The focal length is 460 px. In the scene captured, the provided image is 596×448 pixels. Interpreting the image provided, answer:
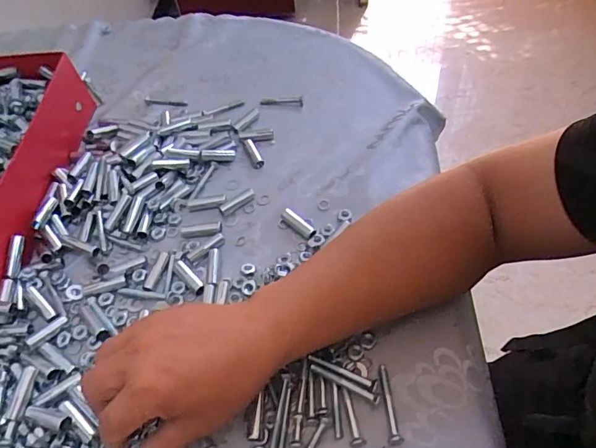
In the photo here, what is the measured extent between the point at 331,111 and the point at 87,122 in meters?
0.30

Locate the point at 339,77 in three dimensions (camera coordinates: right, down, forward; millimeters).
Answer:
(52, -187, 582)

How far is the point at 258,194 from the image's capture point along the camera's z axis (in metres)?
0.48

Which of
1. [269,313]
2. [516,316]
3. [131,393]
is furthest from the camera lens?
[516,316]

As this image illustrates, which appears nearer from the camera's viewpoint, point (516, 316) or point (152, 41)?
point (152, 41)

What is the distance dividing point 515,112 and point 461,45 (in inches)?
17.12

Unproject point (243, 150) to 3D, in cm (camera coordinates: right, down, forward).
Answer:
(-6.2, -8.5, 52.3)

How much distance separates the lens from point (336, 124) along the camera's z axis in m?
0.53

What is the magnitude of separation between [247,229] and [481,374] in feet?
0.80

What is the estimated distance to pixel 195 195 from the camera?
1.577ft

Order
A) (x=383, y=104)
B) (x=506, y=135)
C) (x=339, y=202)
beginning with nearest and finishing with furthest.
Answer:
1. (x=339, y=202)
2. (x=383, y=104)
3. (x=506, y=135)

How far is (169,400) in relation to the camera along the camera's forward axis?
0.28 meters

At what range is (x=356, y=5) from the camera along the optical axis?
2120mm

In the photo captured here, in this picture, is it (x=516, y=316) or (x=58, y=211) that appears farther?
(x=516, y=316)

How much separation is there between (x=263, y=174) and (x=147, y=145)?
135mm

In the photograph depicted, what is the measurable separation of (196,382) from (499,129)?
168.6cm

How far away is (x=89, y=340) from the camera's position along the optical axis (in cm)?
39.2

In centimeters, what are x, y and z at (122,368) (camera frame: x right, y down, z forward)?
(-11.5, 9.4, 29.8)

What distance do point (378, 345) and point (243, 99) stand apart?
0.35 m

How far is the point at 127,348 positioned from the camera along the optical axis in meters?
0.30

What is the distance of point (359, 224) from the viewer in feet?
1.18

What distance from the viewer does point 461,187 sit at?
1.157ft

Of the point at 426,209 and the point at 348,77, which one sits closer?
the point at 426,209
